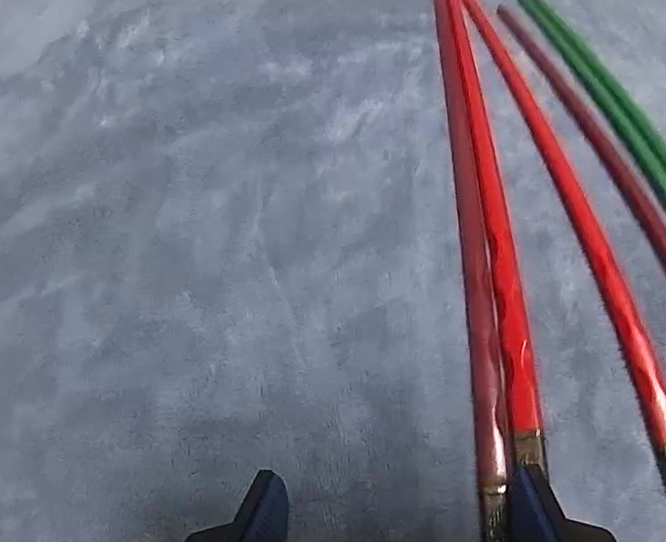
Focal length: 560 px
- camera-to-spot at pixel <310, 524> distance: 123 mm
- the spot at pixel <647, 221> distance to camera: 155 mm
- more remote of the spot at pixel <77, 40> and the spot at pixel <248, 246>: the spot at pixel <77, 40>
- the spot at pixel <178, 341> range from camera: 148 mm
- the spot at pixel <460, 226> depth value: 159 mm
